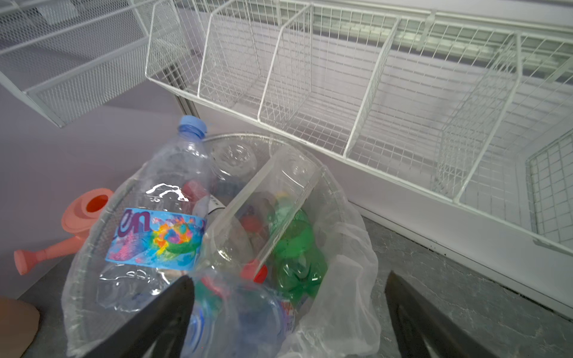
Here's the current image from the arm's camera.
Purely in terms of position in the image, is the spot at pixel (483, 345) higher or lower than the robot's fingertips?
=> The spot at pixel (483, 345) is lower in the image.
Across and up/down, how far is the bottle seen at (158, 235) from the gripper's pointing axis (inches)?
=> Move the gripper 5.0 inches left and 2.1 inches down.
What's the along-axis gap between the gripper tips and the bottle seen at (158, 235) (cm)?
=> The bottle seen at (158, 235) is 8.9 centimeters ahead.
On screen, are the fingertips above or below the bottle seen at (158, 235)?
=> In the picture, the fingertips are below the bottle seen at (158, 235).
